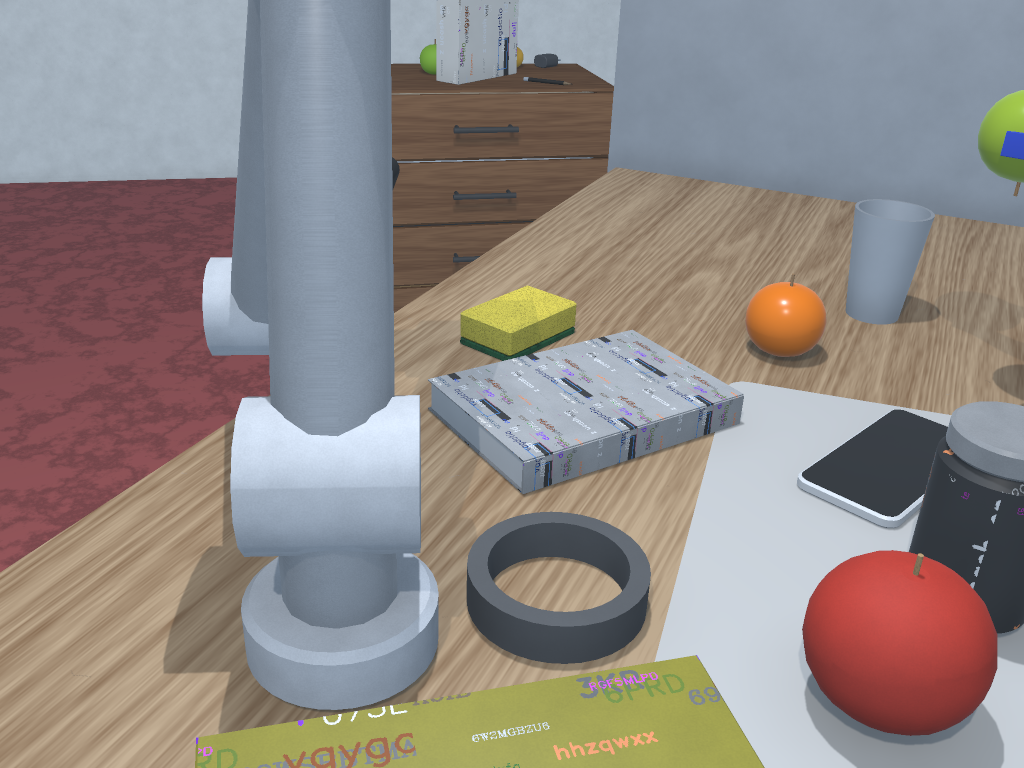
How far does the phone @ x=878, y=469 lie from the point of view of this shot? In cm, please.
64 centimetres
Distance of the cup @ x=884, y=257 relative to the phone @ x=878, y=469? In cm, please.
28 centimetres
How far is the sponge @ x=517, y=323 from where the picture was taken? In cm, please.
79 centimetres
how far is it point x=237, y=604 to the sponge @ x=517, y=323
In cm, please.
35 centimetres
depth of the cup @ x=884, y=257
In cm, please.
85 centimetres
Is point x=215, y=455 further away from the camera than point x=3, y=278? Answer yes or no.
no
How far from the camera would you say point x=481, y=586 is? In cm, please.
50 centimetres
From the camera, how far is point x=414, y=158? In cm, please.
191 centimetres
